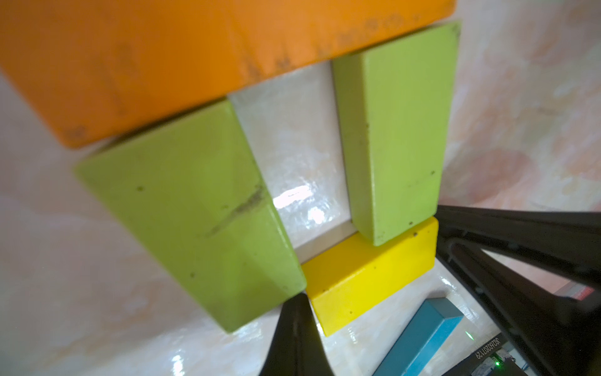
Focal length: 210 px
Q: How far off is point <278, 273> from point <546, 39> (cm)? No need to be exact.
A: 14 centimetres
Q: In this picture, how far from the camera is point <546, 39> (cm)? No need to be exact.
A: 9 centimetres
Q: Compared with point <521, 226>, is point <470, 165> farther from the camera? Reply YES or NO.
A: YES
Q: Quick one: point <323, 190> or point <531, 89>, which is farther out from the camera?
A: point <531, 89>
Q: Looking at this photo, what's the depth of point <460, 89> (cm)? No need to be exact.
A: 8 centimetres
